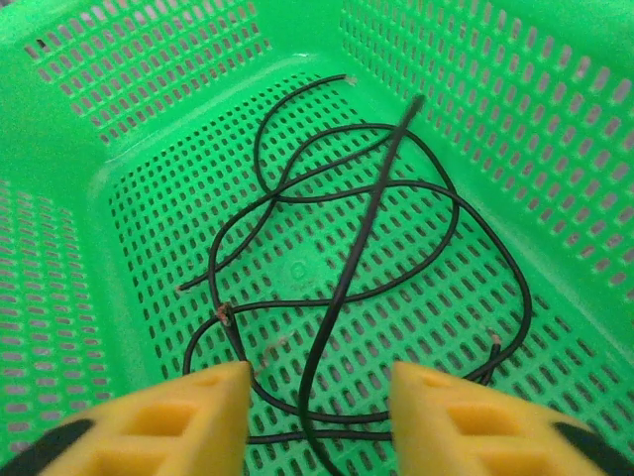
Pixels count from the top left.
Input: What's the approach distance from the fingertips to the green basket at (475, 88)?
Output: 112 millimeters
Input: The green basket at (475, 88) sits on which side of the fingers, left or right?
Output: Right
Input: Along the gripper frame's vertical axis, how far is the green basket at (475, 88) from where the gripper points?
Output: Up: 56 millimeters
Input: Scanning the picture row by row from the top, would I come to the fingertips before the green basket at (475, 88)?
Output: No
